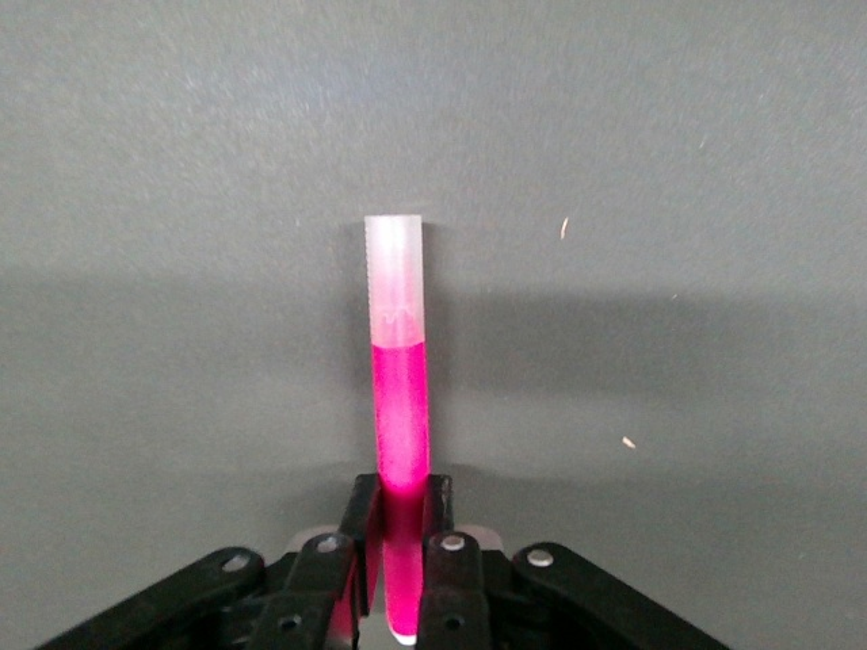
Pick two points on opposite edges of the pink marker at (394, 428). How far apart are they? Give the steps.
Actual size ≈ 1.5 cm
Endpoints: (375, 429), (428, 427)
Size in the image = √((428 - 375)² + (429 - 427)²) = 53 px
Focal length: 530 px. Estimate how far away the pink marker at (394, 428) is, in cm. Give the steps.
Distance from the camera = focal length · actual size / size in the image = 530 · 1.5 / 53 = 15.0 cm
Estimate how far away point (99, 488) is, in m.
0.177
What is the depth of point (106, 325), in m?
0.165
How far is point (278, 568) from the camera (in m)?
0.119
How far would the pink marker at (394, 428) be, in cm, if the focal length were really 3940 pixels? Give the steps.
Distance from the camera = focal length · actual size / size in the image = 3940 · 1.5 / 53 = 111.5 cm
